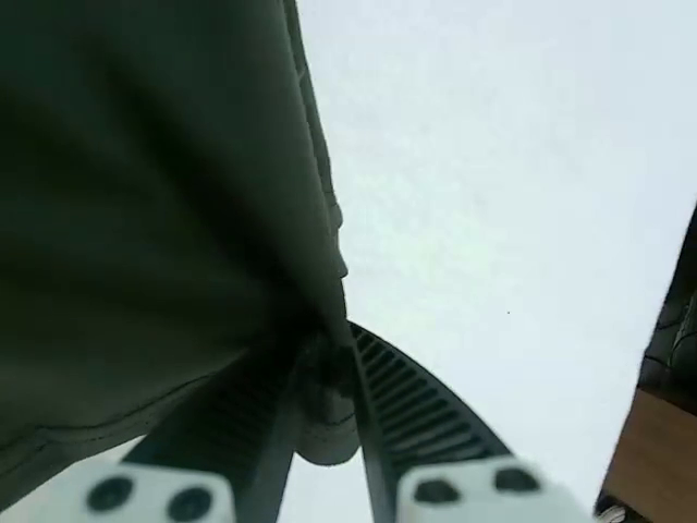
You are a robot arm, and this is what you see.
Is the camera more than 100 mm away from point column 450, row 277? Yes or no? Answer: yes
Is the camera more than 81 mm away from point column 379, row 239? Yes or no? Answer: yes
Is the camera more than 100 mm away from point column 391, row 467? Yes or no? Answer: no
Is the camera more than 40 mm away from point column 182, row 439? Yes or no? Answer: yes
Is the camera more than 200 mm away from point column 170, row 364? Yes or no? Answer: no
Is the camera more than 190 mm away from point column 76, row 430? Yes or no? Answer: no
